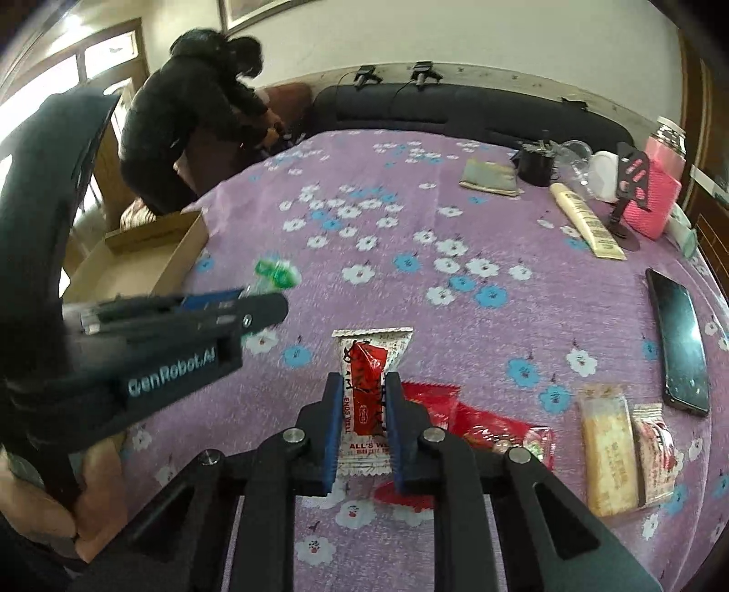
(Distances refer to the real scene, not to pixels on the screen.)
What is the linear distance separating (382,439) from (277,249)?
219mm

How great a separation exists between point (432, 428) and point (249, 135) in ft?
4.687

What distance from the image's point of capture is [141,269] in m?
0.270

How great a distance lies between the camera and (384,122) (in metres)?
1.212

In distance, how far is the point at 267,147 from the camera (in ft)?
3.922

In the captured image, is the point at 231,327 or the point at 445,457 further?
the point at 231,327

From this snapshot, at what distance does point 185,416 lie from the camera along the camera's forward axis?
0.153 meters

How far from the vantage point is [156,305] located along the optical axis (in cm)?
12.3

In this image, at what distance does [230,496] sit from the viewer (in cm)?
6.1

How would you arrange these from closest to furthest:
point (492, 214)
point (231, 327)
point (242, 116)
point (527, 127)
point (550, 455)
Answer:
point (231, 327), point (550, 455), point (492, 214), point (527, 127), point (242, 116)

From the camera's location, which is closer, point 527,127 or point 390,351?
point 390,351

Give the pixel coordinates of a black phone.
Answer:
(679, 346)

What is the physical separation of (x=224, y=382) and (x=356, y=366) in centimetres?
11.1

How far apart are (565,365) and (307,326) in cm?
18.5

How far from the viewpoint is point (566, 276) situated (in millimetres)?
204

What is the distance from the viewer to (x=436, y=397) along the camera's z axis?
141 millimetres

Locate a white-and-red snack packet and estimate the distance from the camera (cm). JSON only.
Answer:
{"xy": [370, 364], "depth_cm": 11.6}

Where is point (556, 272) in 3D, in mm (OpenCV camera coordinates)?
(174, -32, 209)

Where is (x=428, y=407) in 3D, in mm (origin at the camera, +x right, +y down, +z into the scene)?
(33, 51, 134)
